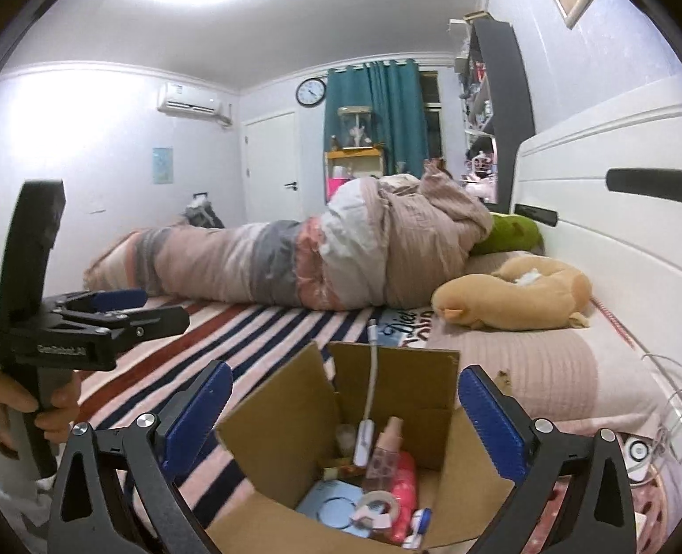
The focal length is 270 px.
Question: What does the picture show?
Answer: A gripper is held over an open cardboard box of small items on a striped bed, with rolled-up bedding and a plush toy behind it.

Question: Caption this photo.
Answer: Gripper above a box in a bedroom

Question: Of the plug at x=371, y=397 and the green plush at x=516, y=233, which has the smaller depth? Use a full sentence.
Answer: Looking at the plug at x=371, y=397 and the green plush at x=516, y=233, what sits nearer the lens is the plug.

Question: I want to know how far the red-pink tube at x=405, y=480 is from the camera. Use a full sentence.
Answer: The red-pink tube at x=405, y=480 is at a depth of 22.4 centimetres.

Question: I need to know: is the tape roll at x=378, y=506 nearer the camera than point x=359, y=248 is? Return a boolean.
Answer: True

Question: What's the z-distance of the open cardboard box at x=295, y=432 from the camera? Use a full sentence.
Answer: In camera coordinates, the open cardboard box at x=295, y=432 has a depth of 22.7 centimetres.

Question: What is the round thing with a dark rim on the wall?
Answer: A clock

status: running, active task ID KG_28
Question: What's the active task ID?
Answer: KG_28

